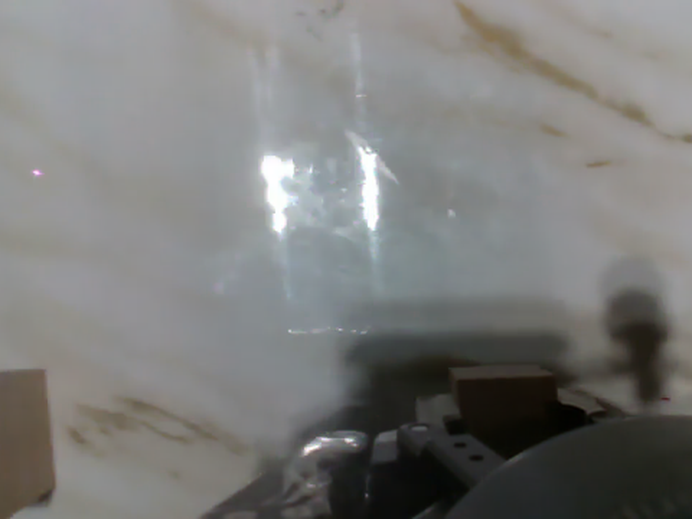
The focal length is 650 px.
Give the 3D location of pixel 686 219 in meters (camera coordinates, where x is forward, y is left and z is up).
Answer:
(0.279, -0.150, 0.017)

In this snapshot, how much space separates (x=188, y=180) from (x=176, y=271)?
39 mm

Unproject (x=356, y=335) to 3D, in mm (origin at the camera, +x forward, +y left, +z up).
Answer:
(283, -5, -33)

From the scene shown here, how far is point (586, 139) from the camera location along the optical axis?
0.281m

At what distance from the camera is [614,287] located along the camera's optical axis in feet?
0.918

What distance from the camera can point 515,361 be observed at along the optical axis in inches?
11.05

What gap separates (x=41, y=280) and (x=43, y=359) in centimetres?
3.4

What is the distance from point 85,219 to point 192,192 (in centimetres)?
4.6

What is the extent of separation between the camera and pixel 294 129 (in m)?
0.284

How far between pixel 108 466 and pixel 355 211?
0.150 meters

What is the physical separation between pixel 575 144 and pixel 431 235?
0.075m

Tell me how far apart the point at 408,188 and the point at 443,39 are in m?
0.066

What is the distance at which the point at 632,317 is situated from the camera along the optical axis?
280mm

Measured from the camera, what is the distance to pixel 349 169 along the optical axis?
284 mm

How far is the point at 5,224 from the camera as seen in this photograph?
0.287 metres

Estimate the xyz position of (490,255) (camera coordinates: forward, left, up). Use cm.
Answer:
(28.1, -6.3, 0.2)

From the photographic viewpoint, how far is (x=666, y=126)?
280 mm

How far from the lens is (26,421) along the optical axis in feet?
0.878
